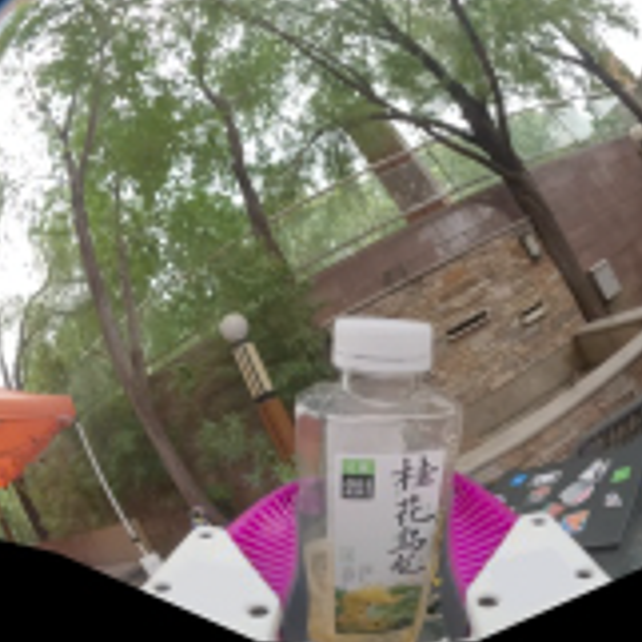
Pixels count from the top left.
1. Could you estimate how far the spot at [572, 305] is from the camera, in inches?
128.1 inches
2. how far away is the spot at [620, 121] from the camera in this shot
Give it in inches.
125.7 inches
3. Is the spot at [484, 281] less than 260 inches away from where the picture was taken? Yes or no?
Yes
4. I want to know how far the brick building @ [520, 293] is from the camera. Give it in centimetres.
335.7 centimetres
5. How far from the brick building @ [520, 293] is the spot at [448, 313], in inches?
35.0 inches
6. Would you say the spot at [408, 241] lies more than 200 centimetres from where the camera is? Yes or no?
Yes
